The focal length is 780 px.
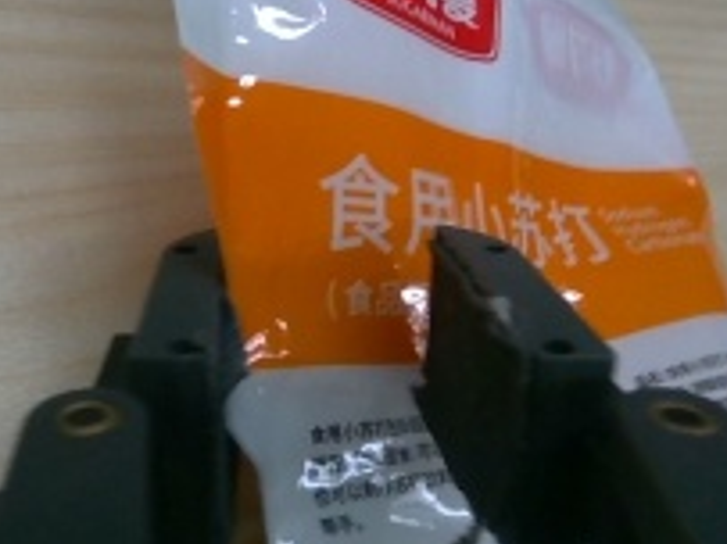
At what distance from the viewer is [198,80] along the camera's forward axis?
8.6 centimetres

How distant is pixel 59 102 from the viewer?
11.6cm

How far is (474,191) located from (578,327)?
0.040 meters

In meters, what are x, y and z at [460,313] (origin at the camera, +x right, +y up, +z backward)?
(0.010, -0.004, -0.087)

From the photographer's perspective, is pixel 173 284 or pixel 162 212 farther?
pixel 162 212

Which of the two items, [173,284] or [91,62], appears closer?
[173,284]

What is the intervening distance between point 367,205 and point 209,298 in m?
0.025

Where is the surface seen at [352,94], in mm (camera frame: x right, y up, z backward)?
(-2, 22, -96)

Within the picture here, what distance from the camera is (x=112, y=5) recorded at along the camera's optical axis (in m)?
0.130

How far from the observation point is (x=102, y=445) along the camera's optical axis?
61 mm

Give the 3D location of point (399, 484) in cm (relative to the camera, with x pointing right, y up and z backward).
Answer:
(0.4, -2.4, -9.1)

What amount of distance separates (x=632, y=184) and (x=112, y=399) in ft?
0.397

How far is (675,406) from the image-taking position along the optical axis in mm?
75

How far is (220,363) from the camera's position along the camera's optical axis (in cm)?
7.6

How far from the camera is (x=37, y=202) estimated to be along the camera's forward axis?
0.352 ft

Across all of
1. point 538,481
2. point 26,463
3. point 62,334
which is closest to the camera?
point 26,463

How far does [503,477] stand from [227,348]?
31mm

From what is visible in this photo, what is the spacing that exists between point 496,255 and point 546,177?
0.153 ft

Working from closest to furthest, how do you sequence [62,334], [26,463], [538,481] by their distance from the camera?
[26,463]
[538,481]
[62,334]

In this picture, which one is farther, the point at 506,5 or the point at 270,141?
the point at 506,5

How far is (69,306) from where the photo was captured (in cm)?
10.5

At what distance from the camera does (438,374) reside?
3.67 inches
